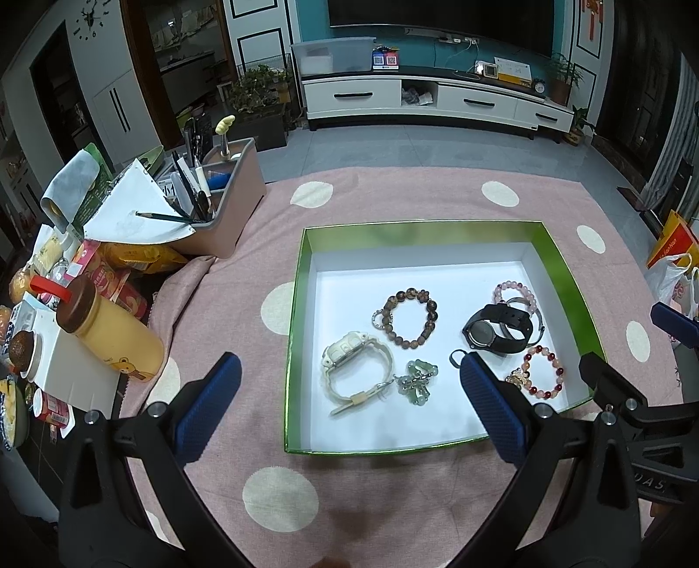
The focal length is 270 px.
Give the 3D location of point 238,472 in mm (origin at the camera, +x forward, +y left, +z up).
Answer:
(187, 104, -183)

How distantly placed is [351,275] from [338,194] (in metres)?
0.161

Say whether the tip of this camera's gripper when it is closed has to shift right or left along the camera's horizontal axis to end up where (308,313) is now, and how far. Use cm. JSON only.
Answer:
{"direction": "left", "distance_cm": 4.0}

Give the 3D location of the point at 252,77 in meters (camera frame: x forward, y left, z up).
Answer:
(1.294, 0.629, 1.290)

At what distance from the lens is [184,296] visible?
0.294 metres

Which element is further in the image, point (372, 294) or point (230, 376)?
point (372, 294)

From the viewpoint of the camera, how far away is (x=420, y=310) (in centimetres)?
27.9

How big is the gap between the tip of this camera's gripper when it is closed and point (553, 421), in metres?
0.098

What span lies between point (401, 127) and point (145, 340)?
5.839ft

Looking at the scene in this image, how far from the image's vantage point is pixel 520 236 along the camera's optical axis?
26.9 centimetres

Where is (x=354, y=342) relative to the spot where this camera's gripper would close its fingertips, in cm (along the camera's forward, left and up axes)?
(9.0, -0.4, -2.0)

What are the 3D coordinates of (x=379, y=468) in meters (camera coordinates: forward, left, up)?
(0.188, -0.026, -0.166)

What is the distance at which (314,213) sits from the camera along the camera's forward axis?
1.268ft

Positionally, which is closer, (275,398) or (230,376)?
(230,376)

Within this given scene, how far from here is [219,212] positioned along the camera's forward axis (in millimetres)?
308

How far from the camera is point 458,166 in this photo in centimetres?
126.5

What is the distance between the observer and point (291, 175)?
128.1cm

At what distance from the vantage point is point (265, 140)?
1448 mm

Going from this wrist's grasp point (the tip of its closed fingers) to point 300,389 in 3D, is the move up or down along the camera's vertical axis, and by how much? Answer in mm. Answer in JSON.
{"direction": "down", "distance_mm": 55}

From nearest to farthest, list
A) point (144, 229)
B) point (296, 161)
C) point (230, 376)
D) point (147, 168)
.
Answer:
point (230, 376), point (144, 229), point (147, 168), point (296, 161)

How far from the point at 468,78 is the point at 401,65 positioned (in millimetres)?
486

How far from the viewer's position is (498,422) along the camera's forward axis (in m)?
0.067

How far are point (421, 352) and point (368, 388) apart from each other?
6.3cm

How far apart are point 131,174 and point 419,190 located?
1.531ft

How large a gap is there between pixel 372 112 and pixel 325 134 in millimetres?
338

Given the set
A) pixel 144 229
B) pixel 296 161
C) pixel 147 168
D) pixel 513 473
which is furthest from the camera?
pixel 296 161

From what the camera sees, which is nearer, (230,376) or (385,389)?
(230,376)
